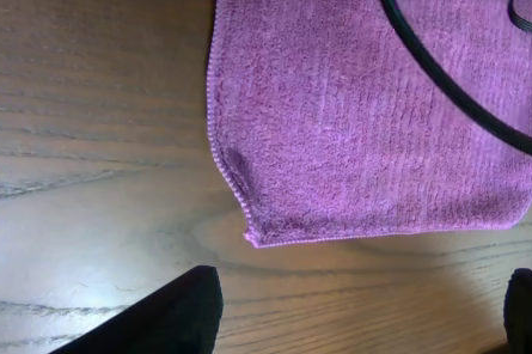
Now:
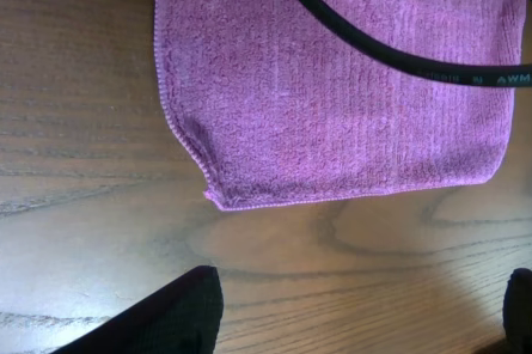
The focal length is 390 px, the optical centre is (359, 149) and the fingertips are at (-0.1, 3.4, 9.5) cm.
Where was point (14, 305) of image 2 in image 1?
[7, 293]
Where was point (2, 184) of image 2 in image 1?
out of view
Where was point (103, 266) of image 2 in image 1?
[103, 255]
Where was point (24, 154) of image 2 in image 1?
[20, 133]
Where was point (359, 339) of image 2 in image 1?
[364, 338]
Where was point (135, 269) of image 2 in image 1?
[137, 260]
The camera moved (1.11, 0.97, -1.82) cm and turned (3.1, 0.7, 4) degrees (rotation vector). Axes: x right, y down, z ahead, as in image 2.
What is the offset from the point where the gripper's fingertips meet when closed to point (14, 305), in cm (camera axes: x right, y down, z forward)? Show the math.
Match in image 1: (7, 293)
Lens distortion: small
Corrected for the turn = (7, 293) rotated by (-3.1, -0.7, -4) degrees = (2, 345)
Shift in y = 345 - 305 = 40 px
Pixels from centre = 345 - 149 = 196 px
Depth = (focal length * move down - pixels from centre * move ahead) / shift = (390 * 0.97 - 196 * (-1.82)) / 40 = (378.3 - (-356.72)) / 40 = 735.02 / 40 = 18.4 cm
Right of the camera ≈ -16.5 cm
Down from the camera ≈ 7.5 cm
Offset = (right, down, depth) - fingertips = (-16.5, 7.5, 18.4) - (-0.1, 3.4, 9.5) = (-16.4, 4.1, 8.9) cm
Would the fingertips close on that exact spot? no
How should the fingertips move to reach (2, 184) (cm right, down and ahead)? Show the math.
Match in image 1: out of view, so can't triangulate
Estimated depth ≈ 17.9 cm
Right of the camera ≈ -16.6 cm
Down from the camera ≈ 1.7 cm
Offset = (right, down, depth) - fingertips = (-16.6, 1.7, 17.9) - (-0.1, 3.4, 9.5) = (-16.5, -1.7, 8.4) cm
Would the fingertips close on that exact spot? no
